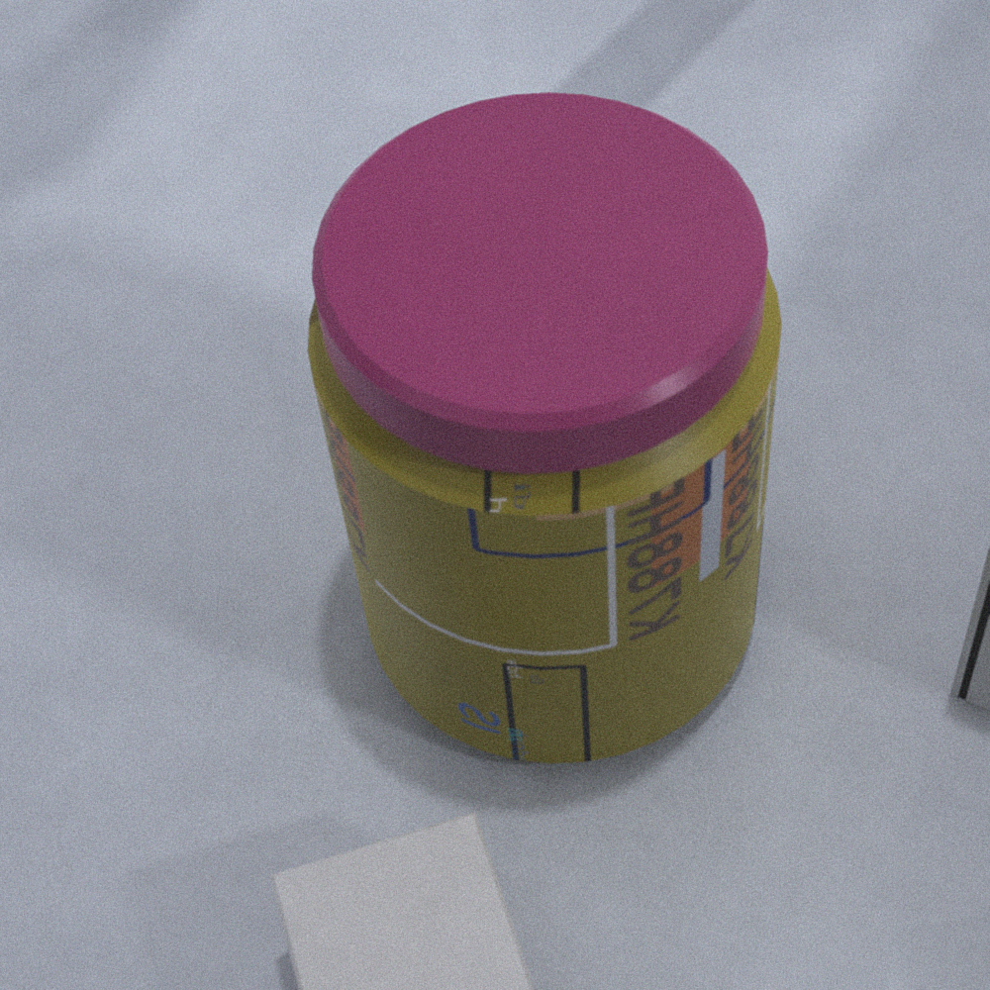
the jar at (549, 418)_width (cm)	7.8
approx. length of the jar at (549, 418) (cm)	12.9
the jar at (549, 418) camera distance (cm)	29.2
